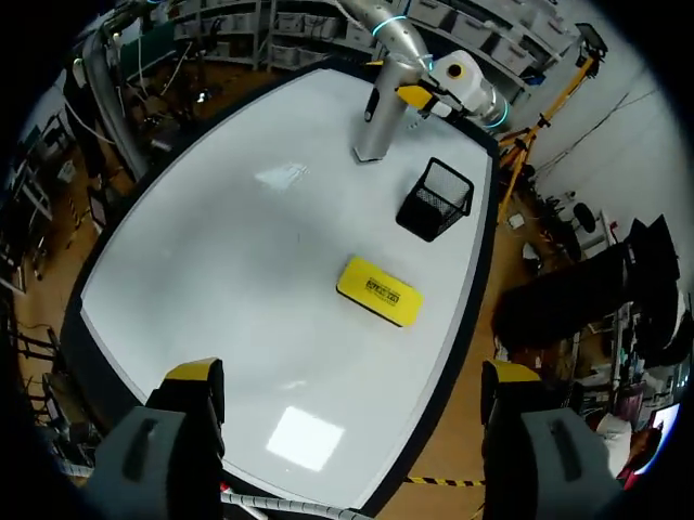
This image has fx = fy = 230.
What is the depth value of the basket (millimeters)? The basket sits 268 millimeters from the camera.
How wide do my fingers need to spread to hold the eraser (millimeters)? From the image, the width of the eraser is estimated at 52 millimeters.
Next, the distance between the eraser @ (380,290) and the basket @ (436,197). Report lengths in millimeters. Measured in 3D, the distance from the eraser to the basket is 139 millimeters.
Give an estimate of the overall length of the eraser. Report lengths in millimeters. Judging from the image, the eraser is about 112 millimeters long.
